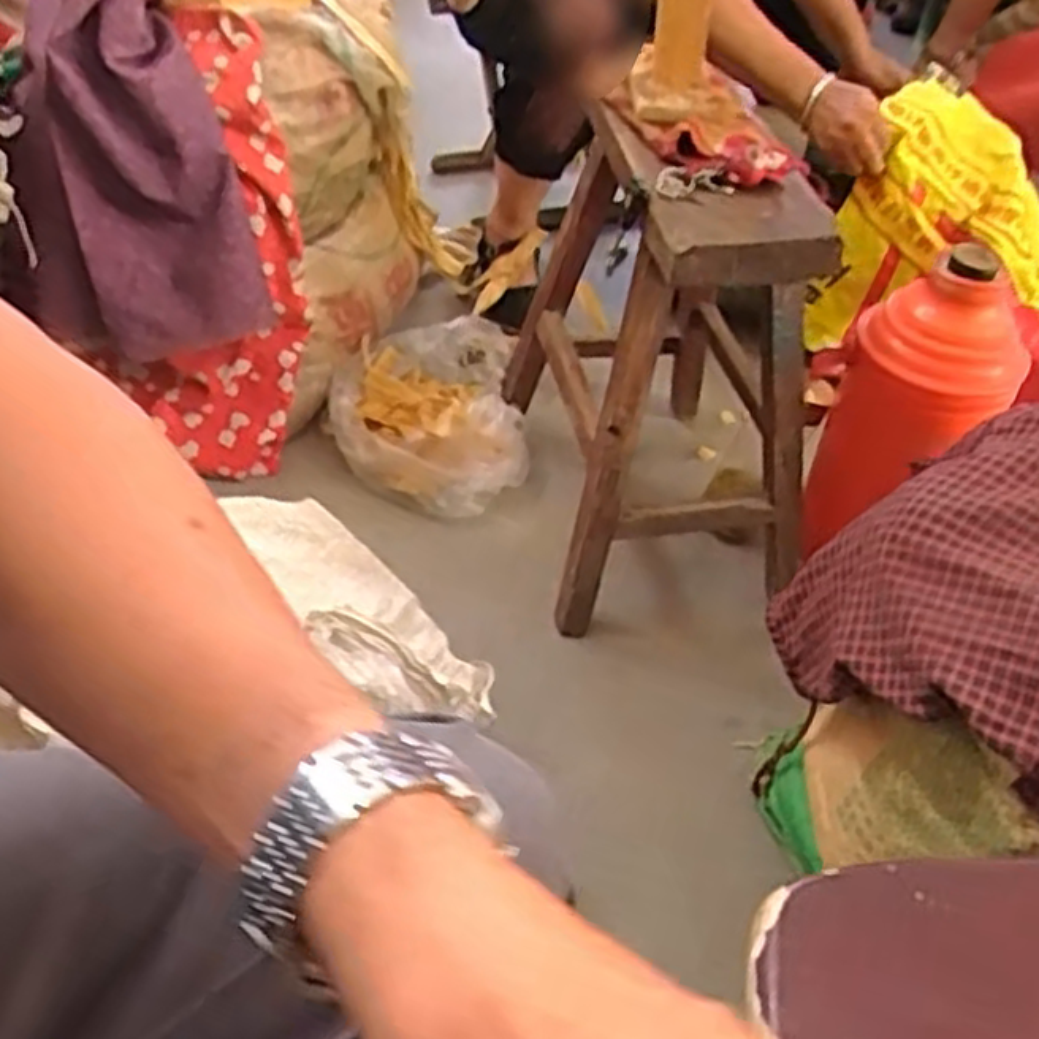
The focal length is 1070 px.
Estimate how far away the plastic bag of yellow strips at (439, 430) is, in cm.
128.8
